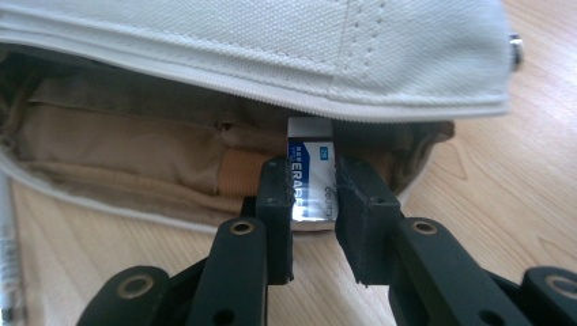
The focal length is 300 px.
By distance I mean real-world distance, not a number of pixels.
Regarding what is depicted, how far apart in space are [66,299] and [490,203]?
0.632 ft

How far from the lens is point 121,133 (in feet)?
0.521

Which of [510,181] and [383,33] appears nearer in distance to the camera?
[383,33]

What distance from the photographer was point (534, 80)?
0.164m

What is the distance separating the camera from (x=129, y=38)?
86 millimetres

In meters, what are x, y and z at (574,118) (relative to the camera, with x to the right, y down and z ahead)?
(0.149, -0.023, 0.152)

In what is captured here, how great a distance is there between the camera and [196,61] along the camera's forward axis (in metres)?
0.086

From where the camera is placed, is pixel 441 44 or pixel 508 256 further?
pixel 508 256

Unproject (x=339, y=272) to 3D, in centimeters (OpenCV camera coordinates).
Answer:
(2.2, 4.7, 12.6)

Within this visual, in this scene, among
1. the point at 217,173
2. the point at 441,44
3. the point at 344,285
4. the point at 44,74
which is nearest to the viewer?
the point at 441,44

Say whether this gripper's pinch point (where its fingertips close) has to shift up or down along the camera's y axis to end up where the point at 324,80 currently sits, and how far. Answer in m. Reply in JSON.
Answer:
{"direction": "up", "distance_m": 0.030}

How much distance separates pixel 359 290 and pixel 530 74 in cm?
15.5

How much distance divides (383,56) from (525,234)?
112 millimetres

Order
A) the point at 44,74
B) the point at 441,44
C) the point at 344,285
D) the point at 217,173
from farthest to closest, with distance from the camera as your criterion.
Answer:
the point at 44,74, the point at 217,173, the point at 344,285, the point at 441,44

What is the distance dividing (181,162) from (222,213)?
3.6cm

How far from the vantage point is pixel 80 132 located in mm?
160

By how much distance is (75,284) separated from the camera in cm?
12.8

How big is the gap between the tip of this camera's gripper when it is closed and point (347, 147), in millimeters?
42

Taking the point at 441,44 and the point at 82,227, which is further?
the point at 82,227

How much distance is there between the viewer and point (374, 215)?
7.0 centimetres

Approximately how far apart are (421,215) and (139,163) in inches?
5.50

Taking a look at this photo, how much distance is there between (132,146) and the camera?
6.13 inches

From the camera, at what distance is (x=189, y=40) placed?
81 millimetres

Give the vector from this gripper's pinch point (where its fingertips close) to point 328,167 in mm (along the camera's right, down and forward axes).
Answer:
(4, -5, -19)

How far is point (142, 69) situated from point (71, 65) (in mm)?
123

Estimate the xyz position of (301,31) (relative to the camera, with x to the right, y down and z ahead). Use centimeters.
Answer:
(0.4, -3.5, 7.8)

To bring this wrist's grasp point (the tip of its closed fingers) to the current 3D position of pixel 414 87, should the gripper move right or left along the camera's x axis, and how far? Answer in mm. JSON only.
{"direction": "right", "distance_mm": 26}
